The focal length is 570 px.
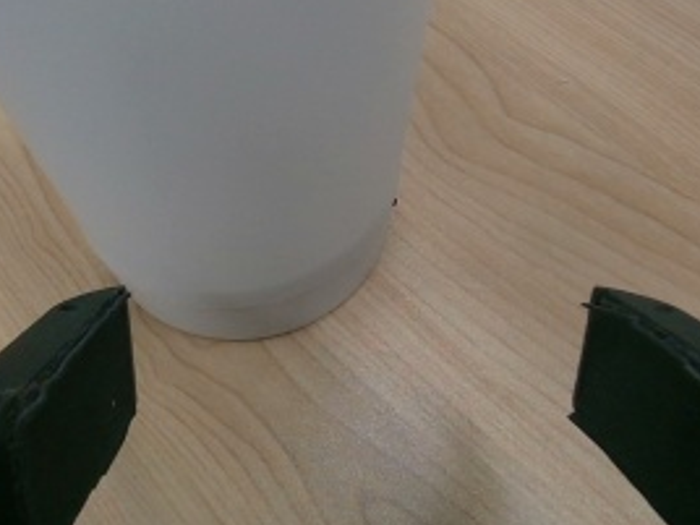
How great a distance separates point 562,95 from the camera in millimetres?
195

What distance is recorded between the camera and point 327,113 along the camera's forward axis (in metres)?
0.090

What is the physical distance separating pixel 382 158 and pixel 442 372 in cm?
6.4

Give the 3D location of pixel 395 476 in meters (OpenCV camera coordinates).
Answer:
(0.011, 0.051, 0.134)

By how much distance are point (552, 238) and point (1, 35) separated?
0.469 ft

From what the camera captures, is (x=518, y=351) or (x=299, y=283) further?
(x=518, y=351)

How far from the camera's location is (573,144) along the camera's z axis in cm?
18.5

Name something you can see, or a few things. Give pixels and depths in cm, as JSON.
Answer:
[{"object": "cylinder", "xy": [186, 134], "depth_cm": 8.2}]

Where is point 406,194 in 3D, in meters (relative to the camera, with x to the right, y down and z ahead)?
(0.016, -0.020, 0.173)

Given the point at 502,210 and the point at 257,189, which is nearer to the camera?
the point at 257,189

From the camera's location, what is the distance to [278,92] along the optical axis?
8.0 cm

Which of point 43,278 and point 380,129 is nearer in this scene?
point 380,129

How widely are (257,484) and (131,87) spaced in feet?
0.313

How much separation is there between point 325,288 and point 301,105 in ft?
0.204

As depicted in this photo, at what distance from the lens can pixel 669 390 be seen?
0.078 meters

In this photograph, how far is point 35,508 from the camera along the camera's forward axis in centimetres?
6.2

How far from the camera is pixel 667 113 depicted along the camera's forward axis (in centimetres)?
19.2

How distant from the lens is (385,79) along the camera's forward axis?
0.096 metres
